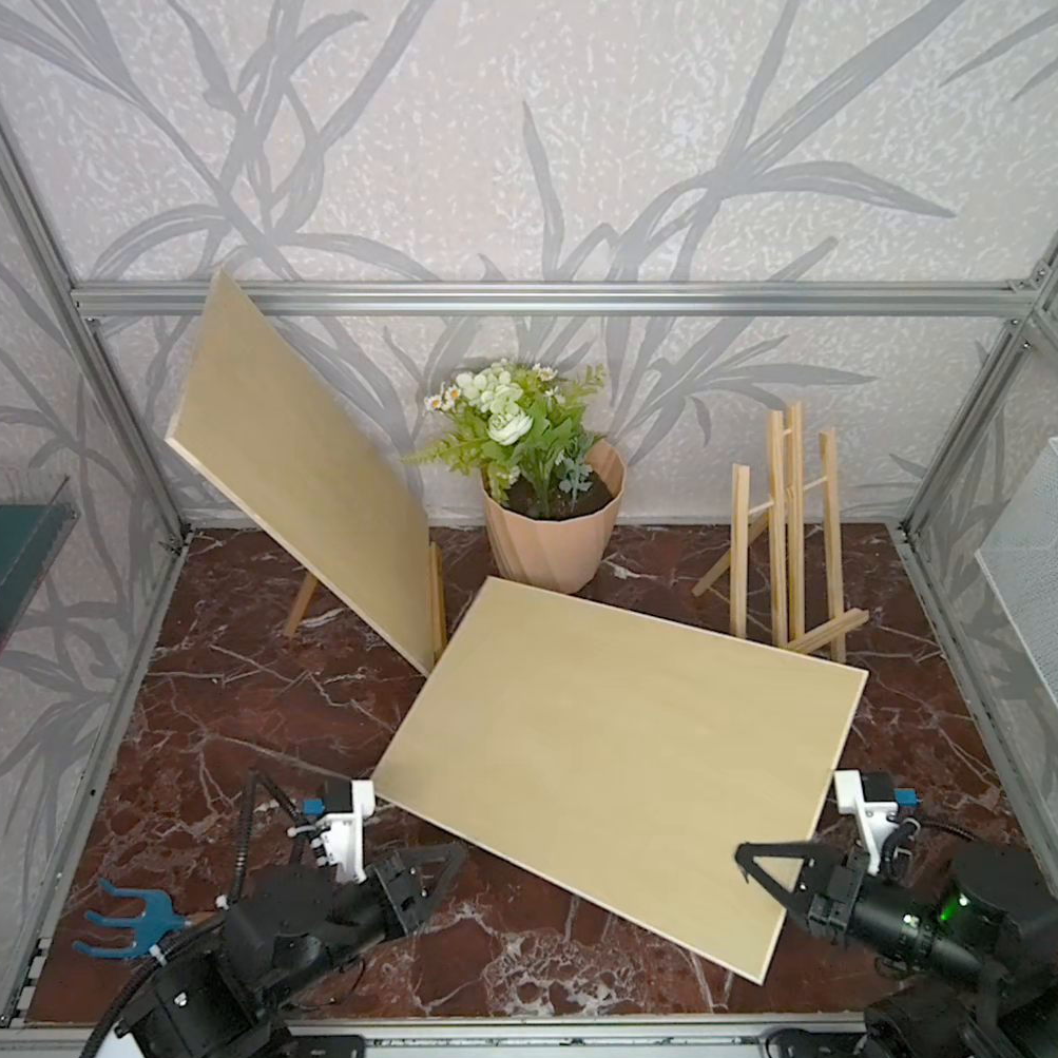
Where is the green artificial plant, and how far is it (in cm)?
(530, 429), 93.2 cm
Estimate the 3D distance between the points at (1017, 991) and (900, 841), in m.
0.13
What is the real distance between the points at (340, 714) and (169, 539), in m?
0.48
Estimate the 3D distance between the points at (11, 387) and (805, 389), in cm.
100.6
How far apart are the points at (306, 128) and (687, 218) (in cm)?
43.8
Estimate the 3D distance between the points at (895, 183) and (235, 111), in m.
0.73
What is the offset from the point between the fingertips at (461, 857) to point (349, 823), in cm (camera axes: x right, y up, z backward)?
-9.7, 4.6, 4.6
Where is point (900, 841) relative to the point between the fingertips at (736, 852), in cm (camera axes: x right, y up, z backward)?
12.4, 2.2, 3.8
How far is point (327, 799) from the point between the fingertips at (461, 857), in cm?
14.3
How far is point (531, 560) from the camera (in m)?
1.04
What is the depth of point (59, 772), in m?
0.98
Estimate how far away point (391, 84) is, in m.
0.80
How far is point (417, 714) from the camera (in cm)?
90.6
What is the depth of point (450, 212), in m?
0.90
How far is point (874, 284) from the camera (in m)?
0.97
